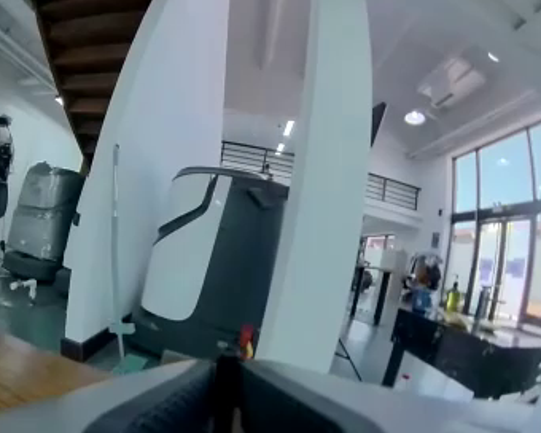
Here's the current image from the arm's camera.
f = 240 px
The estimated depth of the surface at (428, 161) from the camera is 23 ft.
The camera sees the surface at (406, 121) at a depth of 22 ft.
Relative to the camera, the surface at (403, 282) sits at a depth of 21 ft.
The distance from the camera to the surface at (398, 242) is 23 ft.
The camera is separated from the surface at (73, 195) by 6 ft.
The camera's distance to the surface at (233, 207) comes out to 4 ft.
